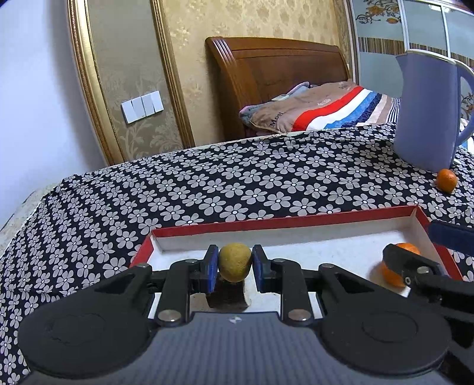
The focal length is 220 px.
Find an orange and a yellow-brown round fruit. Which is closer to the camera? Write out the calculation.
Orange: pixel (390, 277), depth ~ 15.9 cm
Yellow-brown round fruit: pixel (234, 262), depth ~ 13.5 cm
Depths: 13.5 < 15.9
Answer: yellow-brown round fruit
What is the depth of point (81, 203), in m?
0.404
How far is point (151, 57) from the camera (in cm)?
74.9
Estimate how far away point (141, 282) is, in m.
0.080
